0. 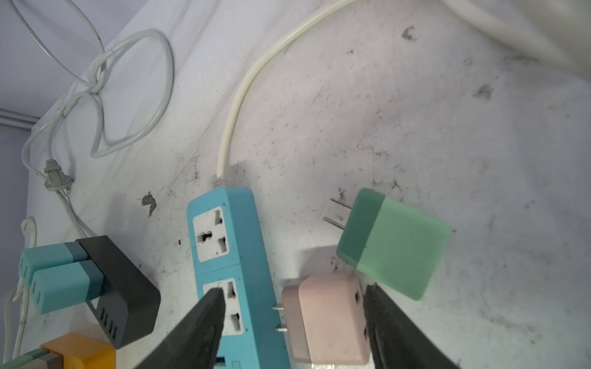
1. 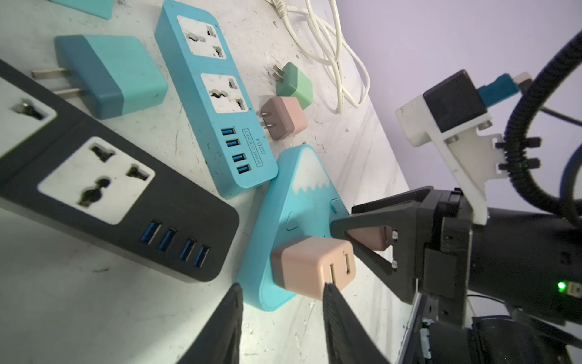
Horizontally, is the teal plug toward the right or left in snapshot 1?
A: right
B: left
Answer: B
